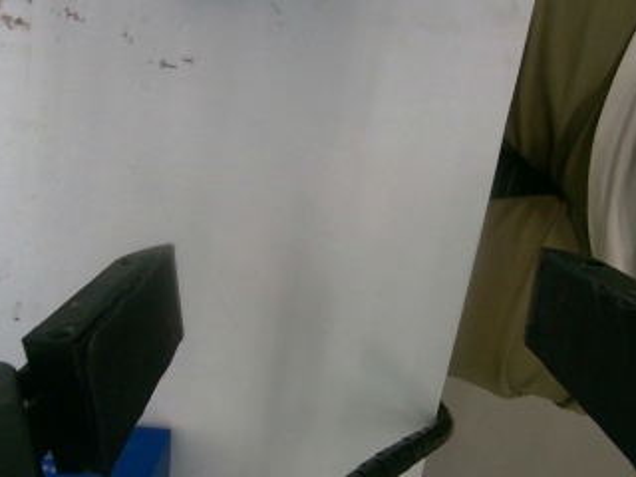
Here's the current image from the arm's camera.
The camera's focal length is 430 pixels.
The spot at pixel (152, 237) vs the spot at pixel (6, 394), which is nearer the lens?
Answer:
The spot at pixel (6, 394), I think.
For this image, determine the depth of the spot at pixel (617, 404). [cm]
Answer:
Estimated at 7.3 cm.
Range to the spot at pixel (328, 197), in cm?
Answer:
Its depth is about 21.2 cm.
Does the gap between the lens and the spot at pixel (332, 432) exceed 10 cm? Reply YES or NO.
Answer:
YES.
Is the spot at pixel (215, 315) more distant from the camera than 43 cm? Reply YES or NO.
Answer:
NO.
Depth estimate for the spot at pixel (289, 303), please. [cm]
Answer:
About 22.0 cm from the camera.
